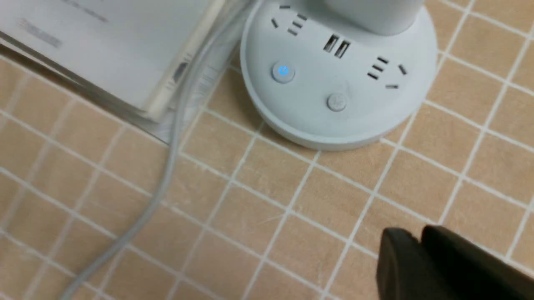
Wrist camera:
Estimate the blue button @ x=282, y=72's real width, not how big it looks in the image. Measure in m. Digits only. 0.016
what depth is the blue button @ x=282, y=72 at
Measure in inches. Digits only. 10.2
